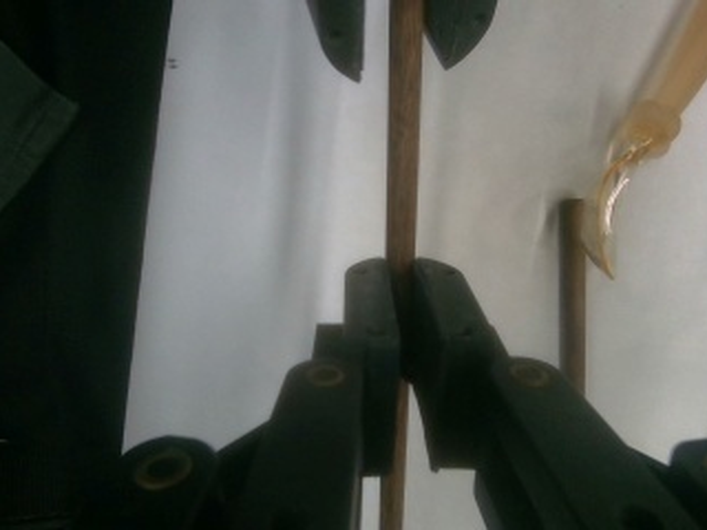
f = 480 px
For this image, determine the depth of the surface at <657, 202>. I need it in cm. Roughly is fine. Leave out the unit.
17
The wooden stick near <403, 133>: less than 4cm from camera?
nope
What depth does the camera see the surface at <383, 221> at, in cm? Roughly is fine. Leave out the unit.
16
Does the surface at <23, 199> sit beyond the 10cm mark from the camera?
yep
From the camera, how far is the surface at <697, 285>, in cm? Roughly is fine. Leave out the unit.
18
